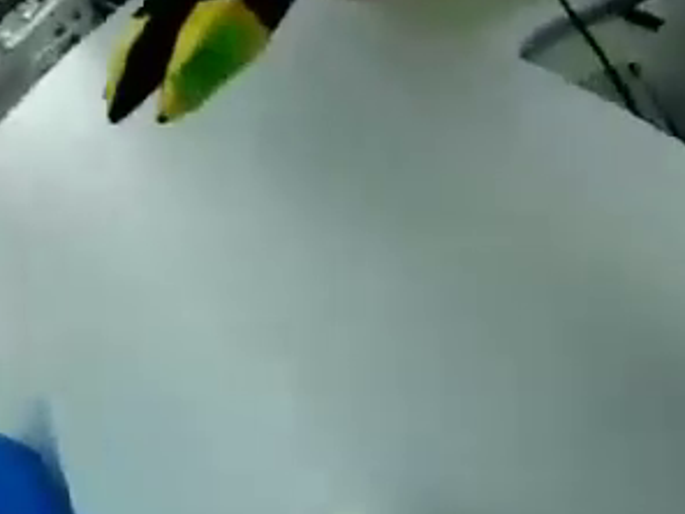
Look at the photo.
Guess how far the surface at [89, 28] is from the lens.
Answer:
Estimated at 46.1 inches.
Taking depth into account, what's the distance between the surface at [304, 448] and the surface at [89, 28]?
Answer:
Around 57.2 inches.
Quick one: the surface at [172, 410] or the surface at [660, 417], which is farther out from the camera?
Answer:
The surface at [172, 410] is deeper.
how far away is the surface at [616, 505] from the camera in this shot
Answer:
I'd estimate 4.4 inches.
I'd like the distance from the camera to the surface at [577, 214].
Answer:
That's 6.6 inches.
